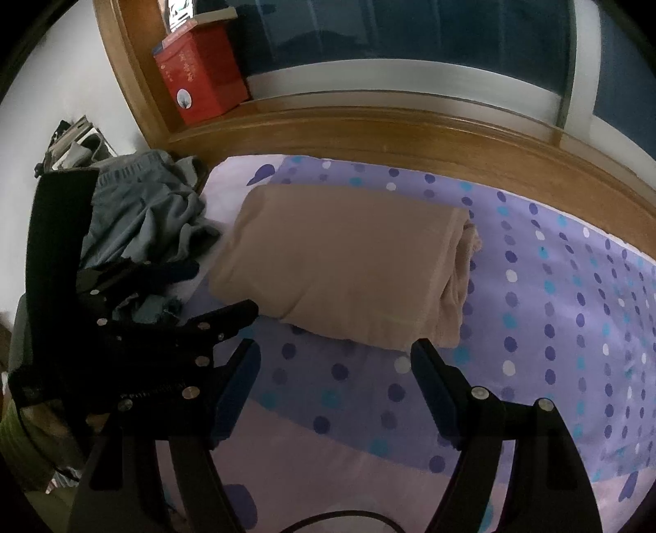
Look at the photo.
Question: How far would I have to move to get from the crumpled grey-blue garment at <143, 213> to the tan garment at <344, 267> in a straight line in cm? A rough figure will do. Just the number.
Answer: 30

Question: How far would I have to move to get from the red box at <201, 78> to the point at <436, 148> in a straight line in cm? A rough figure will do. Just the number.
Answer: 39

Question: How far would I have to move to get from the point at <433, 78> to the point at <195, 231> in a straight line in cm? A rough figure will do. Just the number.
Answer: 37

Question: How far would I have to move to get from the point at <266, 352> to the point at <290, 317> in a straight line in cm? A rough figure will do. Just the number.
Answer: 4

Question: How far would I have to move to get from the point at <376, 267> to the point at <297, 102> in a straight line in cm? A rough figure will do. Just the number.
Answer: 33

